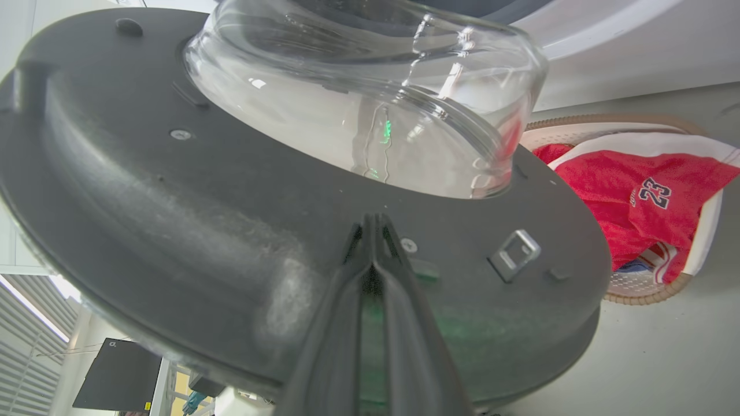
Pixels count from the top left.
Can you tell if pixel [656, 59] is more than 8in away from the camera? (yes/no)
Yes
Tell me how far into the scene pixel [563, 119] sits, measured from the camera. I need it in inches.
17.0in
What's the distance to pixel [646, 96] from the camera position in inches?
16.8in
What's the distance to pixel [566, 135] from the camera position in inches?
17.8in
Can you tell how far pixel [616, 380] is from the camera in inches?
17.8in
How far is it from pixel [563, 119] over to pixel [552, 54] in inches?
4.6in
